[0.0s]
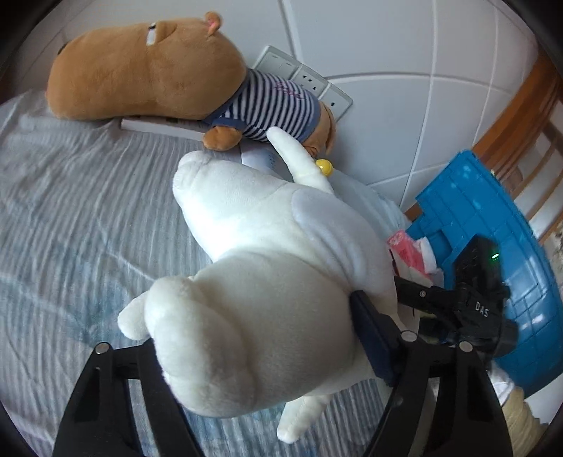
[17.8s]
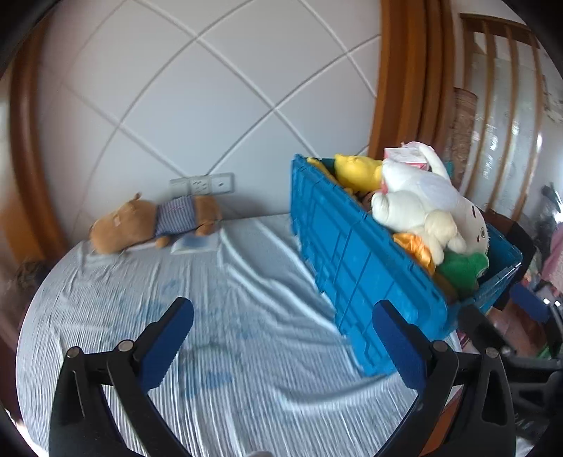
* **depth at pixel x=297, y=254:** 69.5 cm
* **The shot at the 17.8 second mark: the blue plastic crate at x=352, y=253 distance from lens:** 32.6 cm
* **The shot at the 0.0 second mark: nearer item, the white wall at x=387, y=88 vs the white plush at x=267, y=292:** The white plush
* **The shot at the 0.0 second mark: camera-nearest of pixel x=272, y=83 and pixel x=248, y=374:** Pixel x=248, y=374
